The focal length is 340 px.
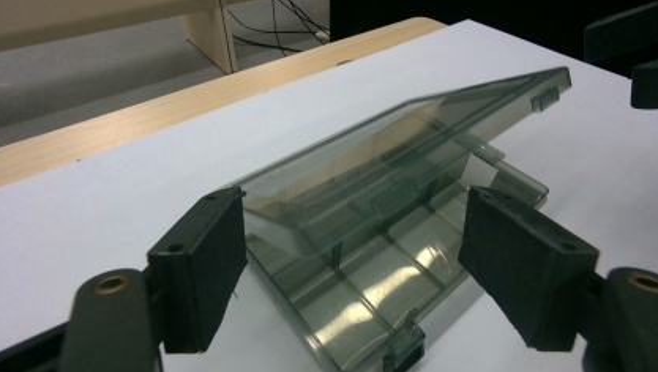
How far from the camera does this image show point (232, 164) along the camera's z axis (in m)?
0.311

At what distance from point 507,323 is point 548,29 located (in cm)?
79.0

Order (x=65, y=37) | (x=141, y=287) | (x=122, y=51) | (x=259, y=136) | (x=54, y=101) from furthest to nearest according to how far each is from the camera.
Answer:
1. (x=122, y=51)
2. (x=54, y=101)
3. (x=65, y=37)
4. (x=259, y=136)
5. (x=141, y=287)

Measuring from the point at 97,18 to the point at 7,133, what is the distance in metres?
0.596

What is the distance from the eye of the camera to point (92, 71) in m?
1.742

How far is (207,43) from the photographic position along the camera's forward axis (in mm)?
1801

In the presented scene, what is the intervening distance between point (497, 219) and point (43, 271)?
0.281 metres

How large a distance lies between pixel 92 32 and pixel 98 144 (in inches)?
51.96

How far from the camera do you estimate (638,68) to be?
0.184 m

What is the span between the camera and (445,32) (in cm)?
53.9

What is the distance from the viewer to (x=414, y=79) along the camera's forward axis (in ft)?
1.419

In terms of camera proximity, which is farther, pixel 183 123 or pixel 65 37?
pixel 65 37

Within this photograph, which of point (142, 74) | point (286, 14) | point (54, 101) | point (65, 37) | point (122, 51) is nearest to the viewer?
point (65, 37)

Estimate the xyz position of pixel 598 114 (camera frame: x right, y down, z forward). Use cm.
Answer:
(31.4, -8.3, 39.5)

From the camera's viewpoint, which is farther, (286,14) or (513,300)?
(286,14)

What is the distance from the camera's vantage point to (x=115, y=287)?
0.064 m

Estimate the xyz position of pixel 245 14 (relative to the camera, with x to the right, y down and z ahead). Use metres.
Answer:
(-0.564, -1.157, 2.295)

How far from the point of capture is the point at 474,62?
1.552 ft

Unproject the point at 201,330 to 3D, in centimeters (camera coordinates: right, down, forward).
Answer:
(-2.6, 3.0, 7.0)

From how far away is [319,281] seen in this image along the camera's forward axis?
231 mm

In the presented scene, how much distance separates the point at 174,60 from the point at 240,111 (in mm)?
1773

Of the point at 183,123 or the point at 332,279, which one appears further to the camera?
the point at 183,123

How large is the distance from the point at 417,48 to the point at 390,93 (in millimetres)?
142
